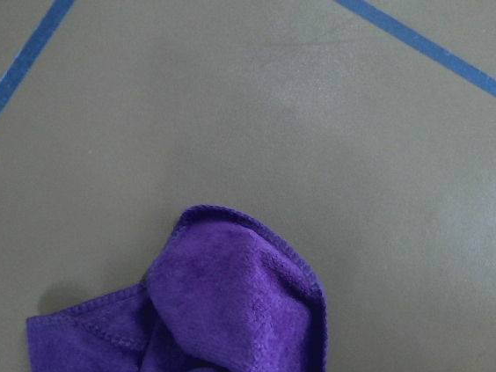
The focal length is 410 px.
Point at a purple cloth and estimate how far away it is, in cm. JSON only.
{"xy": [217, 339], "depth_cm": 18.0}
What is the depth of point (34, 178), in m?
0.223
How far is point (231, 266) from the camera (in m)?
0.197
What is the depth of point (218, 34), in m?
0.241
